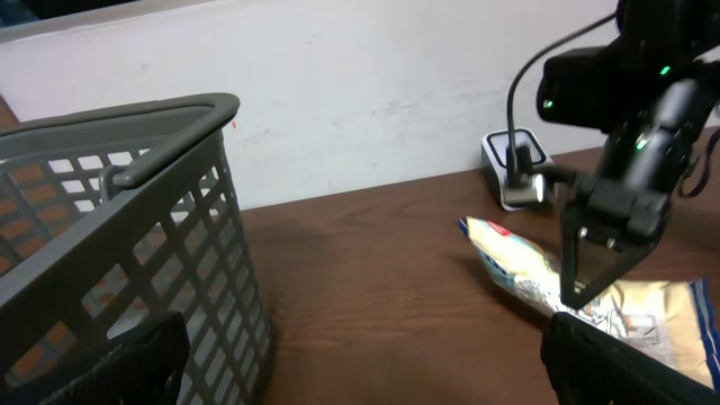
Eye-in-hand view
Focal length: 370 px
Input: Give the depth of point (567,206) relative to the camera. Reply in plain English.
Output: The estimated depth of point (567,206) from the camera is 29.5cm.
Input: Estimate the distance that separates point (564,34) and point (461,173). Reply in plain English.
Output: The segment joining point (564,34) and point (461,173) has a length of 27.8cm.
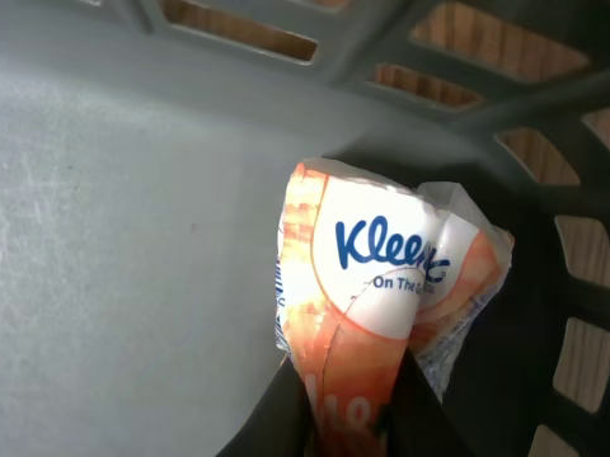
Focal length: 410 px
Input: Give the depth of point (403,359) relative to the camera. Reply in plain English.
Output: The estimated depth of point (403,359) from the camera is 8.0cm.
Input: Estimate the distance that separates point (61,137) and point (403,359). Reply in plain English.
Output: The segment joining point (61,137) and point (403,359) has a length of 9.0cm.
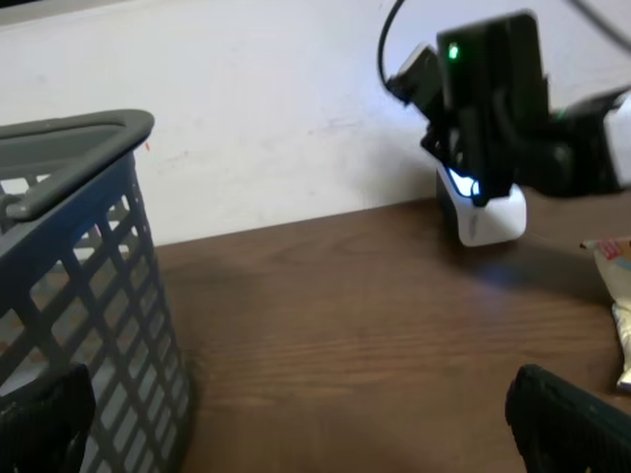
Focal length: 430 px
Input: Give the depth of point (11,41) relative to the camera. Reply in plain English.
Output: The estimated depth of point (11,41) from the camera is 53.8cm.
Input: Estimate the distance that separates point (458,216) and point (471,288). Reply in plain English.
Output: The segment joining point (458,216) and point (471,288) has a length of 9.7cm.
